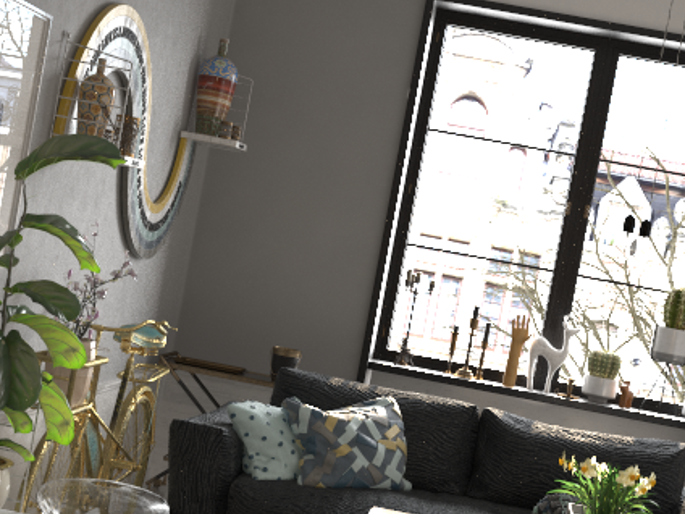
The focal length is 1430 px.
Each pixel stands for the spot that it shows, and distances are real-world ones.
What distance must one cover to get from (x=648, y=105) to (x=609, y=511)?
34040mm

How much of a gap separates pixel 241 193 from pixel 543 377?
177 cm

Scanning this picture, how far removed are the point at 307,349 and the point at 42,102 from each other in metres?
2.68

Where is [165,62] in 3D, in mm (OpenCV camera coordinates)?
(-740, -817, 6089)

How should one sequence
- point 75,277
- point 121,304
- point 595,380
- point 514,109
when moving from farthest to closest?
point 514,109 > point 595,380 > point 121,304 > point 75,277

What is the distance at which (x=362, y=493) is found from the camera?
5529mm

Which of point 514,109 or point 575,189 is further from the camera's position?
point 514,109

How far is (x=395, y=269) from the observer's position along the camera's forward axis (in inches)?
284

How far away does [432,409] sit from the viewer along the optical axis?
5919mm

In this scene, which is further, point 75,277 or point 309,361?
point 309,361

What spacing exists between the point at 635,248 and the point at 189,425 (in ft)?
6.59

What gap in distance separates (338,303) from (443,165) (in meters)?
31.1

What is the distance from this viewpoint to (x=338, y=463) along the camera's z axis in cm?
556

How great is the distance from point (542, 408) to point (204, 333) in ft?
5.72

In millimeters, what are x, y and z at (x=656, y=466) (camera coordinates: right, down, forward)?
(1285, 856, 5766)

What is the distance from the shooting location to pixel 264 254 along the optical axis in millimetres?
7095

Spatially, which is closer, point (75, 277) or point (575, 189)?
point (75, 277)

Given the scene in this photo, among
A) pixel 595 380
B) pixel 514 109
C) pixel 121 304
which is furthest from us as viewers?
pixel 514 109

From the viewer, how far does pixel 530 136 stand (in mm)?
37634

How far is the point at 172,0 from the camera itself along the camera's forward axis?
6.01 metres

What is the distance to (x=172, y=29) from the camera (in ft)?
20.0

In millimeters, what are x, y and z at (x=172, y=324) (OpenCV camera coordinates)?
(-835, 332, 7080)

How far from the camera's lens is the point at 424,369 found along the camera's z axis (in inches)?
281
